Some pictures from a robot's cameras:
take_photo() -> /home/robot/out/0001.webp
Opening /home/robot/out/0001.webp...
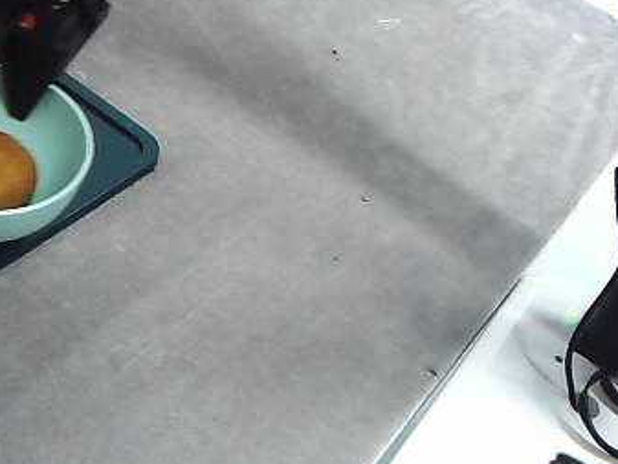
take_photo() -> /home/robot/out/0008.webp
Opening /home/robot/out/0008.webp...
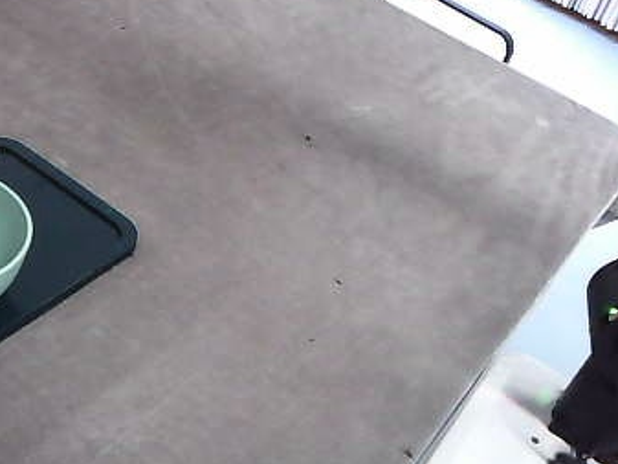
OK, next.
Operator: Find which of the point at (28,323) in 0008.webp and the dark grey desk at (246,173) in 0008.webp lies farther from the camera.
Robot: the dark grey desk at (246,173) in 0008.webp
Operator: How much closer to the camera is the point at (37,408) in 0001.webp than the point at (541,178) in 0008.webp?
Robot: 43.3cm
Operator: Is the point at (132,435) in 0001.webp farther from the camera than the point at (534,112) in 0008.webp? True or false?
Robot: false
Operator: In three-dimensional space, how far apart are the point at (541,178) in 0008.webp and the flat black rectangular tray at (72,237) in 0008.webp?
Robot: 49.8cm
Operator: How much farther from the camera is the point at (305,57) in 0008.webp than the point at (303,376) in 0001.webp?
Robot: 42.0cm
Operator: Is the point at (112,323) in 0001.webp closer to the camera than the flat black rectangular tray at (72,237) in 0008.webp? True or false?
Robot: true
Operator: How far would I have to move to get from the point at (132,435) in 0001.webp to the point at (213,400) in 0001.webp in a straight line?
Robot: 5.4cm
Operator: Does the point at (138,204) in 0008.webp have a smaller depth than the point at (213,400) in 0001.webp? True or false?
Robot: false
